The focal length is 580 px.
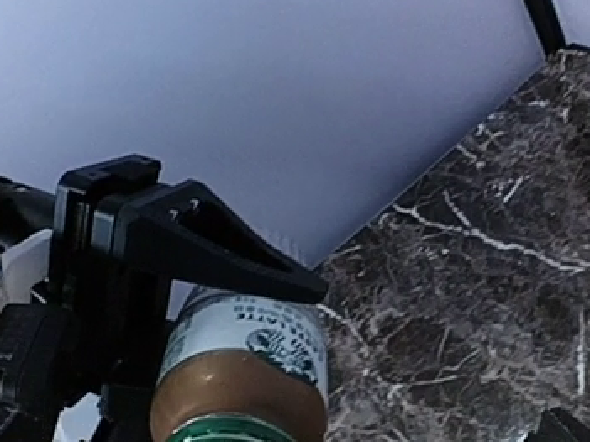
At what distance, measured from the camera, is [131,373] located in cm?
22.4

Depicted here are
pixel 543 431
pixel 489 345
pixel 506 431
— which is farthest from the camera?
pixel 489 345

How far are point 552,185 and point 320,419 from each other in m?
0.529

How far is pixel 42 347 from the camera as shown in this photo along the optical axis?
0.150 metres

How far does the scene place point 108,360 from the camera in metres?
0.217

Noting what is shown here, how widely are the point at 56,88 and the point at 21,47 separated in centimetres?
5.9

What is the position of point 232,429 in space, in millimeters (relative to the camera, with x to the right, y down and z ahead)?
(-15, 52, 136)

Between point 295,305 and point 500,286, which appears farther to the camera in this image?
point 500,286

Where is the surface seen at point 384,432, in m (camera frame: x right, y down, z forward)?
(0.084, 0.201, 0.517)

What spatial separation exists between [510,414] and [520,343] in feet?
0.233

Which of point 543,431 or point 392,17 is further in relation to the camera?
point 392,17

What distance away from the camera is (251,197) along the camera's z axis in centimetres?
71.3

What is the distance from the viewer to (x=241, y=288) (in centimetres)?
20.4

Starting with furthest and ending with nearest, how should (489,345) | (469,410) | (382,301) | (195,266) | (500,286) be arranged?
(382,301), (500,286), (489,345), (469,410), (195,266)

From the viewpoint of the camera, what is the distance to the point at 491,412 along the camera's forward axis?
18.53 inches

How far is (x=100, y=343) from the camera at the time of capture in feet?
0.686

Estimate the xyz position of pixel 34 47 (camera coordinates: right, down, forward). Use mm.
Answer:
(-272, -175, 537)

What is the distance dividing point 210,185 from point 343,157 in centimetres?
17.8

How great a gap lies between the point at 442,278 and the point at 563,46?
0.445 meters

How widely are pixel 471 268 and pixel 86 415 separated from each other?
0.410 m

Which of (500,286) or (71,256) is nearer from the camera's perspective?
(71,256)

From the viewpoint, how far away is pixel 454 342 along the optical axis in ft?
1.782

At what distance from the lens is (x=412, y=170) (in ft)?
2.622
